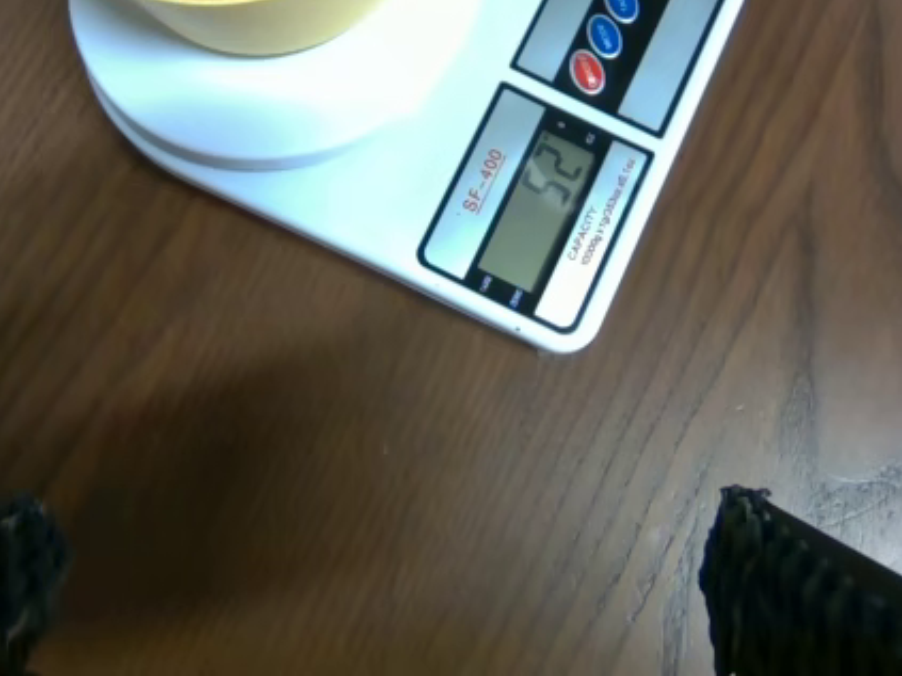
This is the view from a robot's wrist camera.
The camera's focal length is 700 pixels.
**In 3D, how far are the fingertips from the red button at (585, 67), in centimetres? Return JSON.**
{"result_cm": 18.6}

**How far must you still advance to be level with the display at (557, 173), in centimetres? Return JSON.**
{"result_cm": 14.8}

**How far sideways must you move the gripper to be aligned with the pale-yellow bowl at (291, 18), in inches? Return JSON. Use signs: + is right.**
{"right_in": -1.0}

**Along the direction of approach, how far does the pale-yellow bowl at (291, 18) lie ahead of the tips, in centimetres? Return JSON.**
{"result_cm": 13.1}

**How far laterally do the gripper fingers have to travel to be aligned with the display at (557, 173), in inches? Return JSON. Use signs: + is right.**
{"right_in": 2.2}

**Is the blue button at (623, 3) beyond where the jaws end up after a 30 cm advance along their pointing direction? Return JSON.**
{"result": false}

